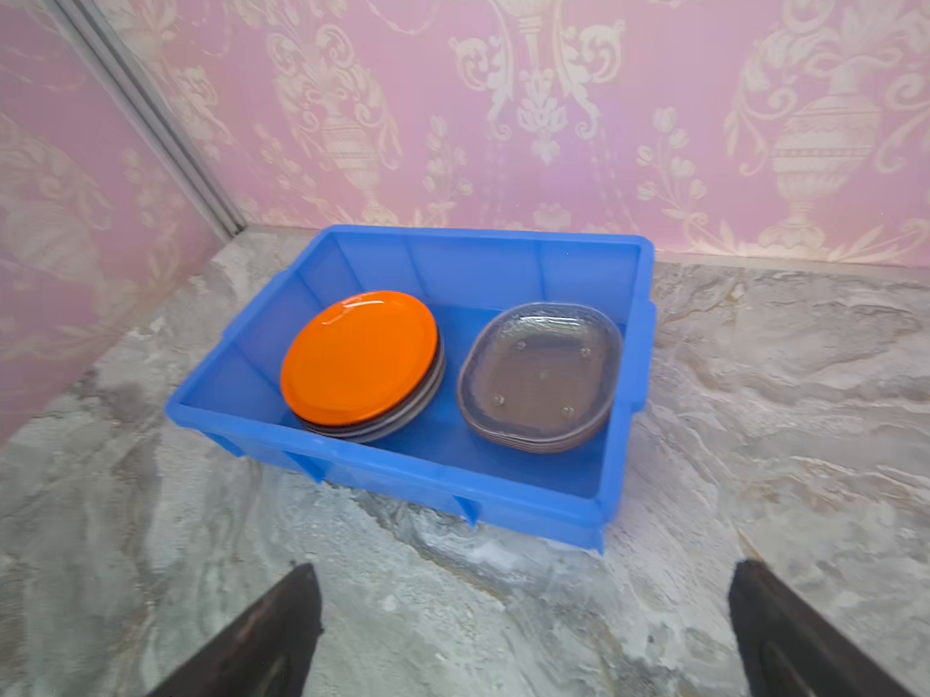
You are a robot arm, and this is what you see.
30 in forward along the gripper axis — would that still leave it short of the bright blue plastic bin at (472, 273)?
no
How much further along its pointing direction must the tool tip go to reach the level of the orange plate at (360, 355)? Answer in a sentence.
I'd say 12.8 in.
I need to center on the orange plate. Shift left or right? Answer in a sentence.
It's left for the orange plate.
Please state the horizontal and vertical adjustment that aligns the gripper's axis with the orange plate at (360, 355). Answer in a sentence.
Shift 6.7 in left and 4.4 in down.
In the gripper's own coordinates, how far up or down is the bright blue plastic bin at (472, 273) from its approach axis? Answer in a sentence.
Go 1.7 in down.
